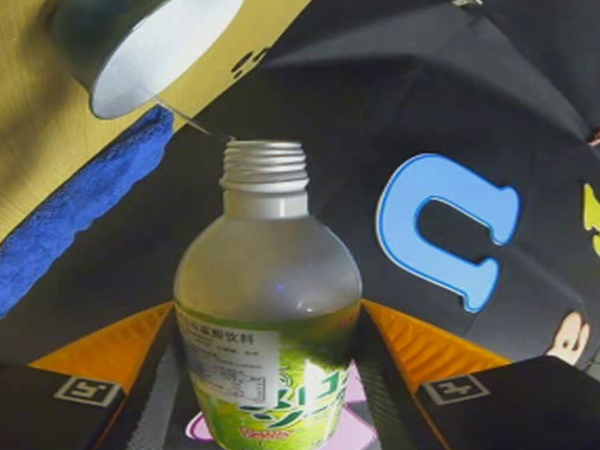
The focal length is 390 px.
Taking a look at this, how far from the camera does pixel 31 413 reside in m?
0.059

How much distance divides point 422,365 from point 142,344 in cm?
8.6

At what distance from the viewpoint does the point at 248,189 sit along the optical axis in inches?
4.55

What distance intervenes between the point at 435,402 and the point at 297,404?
0.058m

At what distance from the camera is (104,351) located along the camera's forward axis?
10.5cm

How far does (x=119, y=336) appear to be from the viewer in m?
0.116

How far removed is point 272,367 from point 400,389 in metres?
0.041

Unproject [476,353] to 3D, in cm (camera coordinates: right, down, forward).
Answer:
(5.5, 4.6, 10.5)

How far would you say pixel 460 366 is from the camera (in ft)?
0.325

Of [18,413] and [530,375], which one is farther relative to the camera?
[530,375]

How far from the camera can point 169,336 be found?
12.2 centimetres

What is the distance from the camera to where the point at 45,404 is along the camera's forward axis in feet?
0.211

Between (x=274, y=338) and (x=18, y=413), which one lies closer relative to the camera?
(x=18, y=413)

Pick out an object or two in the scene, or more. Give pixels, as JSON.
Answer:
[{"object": "water bottle", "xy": [266, 320]}]

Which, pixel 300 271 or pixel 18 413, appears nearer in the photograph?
pixel 18 413

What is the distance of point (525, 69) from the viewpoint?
2.266 feet

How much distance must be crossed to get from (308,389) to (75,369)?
75 millimetres

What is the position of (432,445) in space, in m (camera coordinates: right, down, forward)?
(0.031, 0.056, 0.069)
